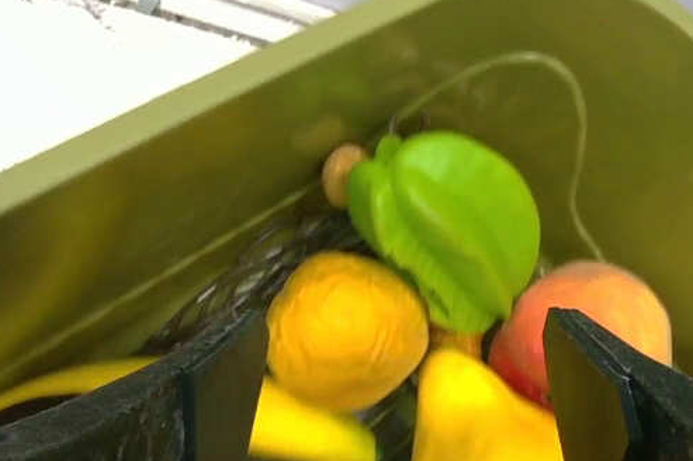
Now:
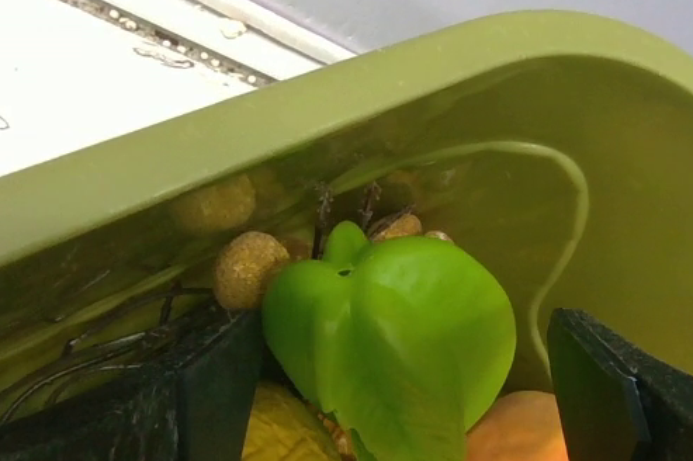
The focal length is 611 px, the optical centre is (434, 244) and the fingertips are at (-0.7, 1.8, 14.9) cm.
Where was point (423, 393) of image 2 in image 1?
[462, 246]
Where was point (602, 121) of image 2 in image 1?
[576, 30]
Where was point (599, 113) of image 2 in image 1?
[572, 22]
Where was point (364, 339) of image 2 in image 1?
[403, 206]
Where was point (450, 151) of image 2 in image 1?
[469, 70]
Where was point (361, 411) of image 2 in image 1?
[415, 260]
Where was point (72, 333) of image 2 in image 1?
[237, 247]
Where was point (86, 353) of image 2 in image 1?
[249, 265]
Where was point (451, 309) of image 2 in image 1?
[467, 179]
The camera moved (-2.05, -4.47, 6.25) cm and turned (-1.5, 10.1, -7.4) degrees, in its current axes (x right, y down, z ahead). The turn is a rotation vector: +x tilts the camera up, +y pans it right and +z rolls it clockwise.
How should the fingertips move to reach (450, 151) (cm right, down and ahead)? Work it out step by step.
Match in image 1: (469, 70)
Lens distortion: small
Without the rotation = (469, 70) rotated by (1.5, -10.1, 7.4) degrees = (385, 51)
Disparity in y = 51 - 151 = -100 px
Pixels from centre = 51 - 244 = -193 px
Depth = (focal length * move down - pixels from centre * move ahead) / disparity = (611 * (-4.47) - (-193) * 6.25) / (-100) = (-2731.17 - (-1206.25)) / (-100) = -1524.92 / (-100) = 15.2 cm
Right of the camera = (x - centre x) * depth / focal length = (450 - 434) * 15.2 / 611 = 0.4 cm
Down from the camera = (y - centre y) * depth / focal length = (151 - 244) * 15.2 / 611 = -2.3 cm
From the fingertips = (right, down, depth) - fingertips = (0.4, -2.3, 15.2) - (-0.7, 1.8, 14.9) = (1.1, -4.1, 0.3) cm
Between the fingers? no
